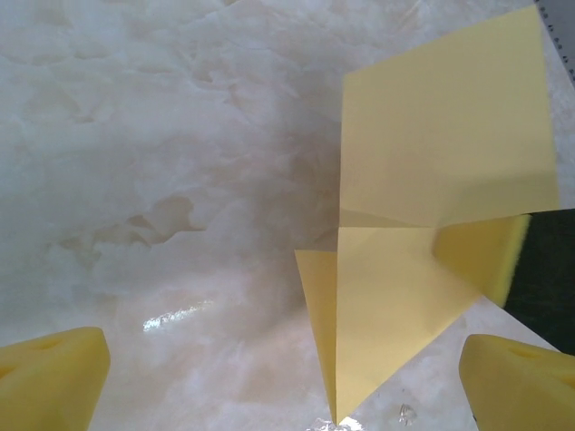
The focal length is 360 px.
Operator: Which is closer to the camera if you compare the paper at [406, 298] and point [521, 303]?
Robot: point [521, 303]
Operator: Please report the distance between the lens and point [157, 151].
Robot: 22.7 cm
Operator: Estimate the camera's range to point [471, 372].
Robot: 8.9 cm
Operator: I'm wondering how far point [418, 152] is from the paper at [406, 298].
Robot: 6.8 cm
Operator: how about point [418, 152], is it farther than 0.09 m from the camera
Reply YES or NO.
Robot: YES
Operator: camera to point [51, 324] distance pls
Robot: 18.0 cm
